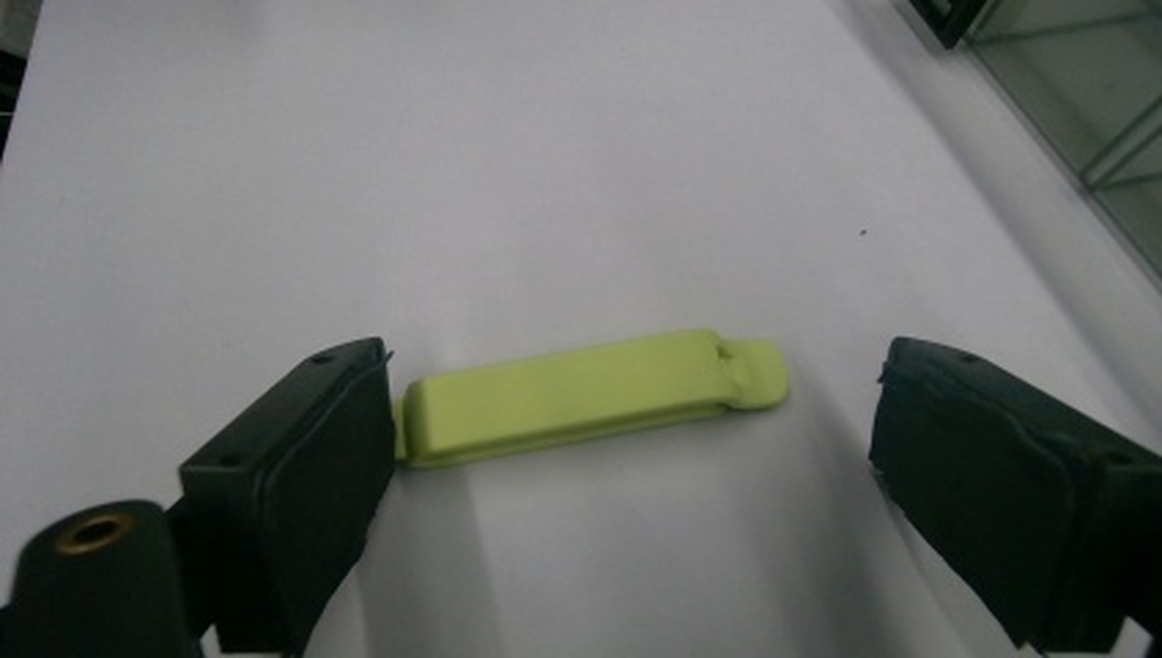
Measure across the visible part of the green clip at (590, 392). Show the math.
Physical size ≈ 6.7 cm
Edges: (401, 426), (782, 359)
Size in the image = √((782 - 401)² + (426 - 359)²) = 387 px
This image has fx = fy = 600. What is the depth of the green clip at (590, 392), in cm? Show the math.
Depth = focal length · physical size / size in the image = 600 · 6.7 / 387 = 10.4 cm
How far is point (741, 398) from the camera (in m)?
0.101
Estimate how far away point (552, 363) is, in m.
0.098
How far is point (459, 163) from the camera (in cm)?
13.2
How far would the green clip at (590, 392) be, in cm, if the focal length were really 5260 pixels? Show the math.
Depth = focal length · physical size / size in the image = 5260 · 6.7 / 387 = 91.1 cm
